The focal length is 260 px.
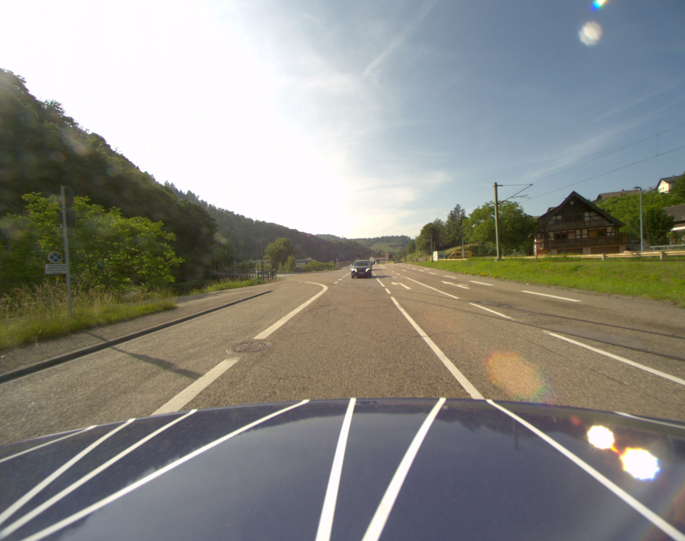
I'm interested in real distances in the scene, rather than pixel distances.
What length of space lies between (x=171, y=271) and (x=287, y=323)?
17236mm

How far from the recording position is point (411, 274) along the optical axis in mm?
26152

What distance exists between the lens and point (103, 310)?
7787mm

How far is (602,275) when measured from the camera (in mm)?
11750

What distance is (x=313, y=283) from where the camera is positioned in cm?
2138

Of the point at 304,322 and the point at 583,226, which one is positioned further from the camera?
the point at 583,226

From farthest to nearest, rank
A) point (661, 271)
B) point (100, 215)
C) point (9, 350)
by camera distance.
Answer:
point (100, 215) > point (661, 271) > point (9, 350)

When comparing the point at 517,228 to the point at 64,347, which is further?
the point at 517,228

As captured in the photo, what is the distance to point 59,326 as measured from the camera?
6152 mm

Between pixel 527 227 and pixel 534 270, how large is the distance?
4004 cm

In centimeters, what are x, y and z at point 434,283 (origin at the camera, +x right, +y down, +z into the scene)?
(621, 83, 1740)

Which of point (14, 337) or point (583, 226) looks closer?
point (14, 337)

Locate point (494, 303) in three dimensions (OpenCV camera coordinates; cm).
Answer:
(547, 117, 925)

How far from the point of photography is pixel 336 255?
172 ft

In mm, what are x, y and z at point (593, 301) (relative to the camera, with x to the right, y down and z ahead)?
(8900, 1081, 8999)

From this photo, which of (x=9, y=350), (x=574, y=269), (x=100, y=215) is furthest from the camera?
(x=100, y=215)

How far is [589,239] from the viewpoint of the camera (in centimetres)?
3381

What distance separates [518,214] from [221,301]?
179 feet

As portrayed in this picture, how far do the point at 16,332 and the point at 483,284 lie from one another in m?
18.0

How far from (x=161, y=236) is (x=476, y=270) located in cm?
2481

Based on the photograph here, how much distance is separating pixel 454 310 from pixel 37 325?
10417mm

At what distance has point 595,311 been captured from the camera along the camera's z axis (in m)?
7.49

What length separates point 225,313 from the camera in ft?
29.9
